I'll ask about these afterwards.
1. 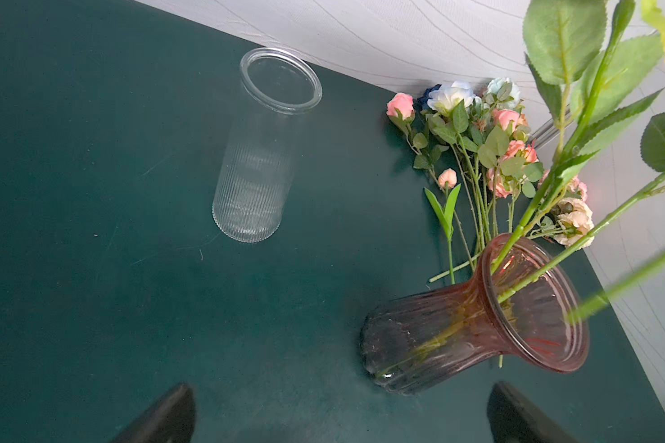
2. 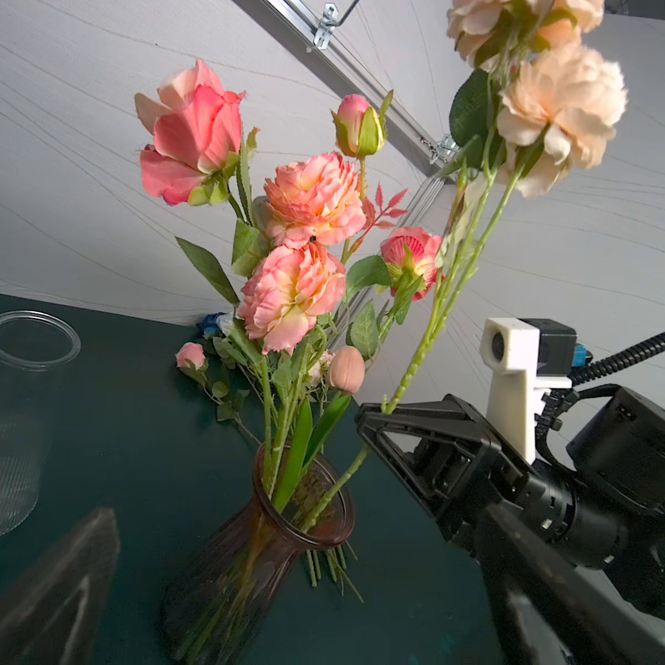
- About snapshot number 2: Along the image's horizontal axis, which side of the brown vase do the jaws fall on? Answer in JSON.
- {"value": "right"}
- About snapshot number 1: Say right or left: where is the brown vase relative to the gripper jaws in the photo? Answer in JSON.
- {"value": "right"}
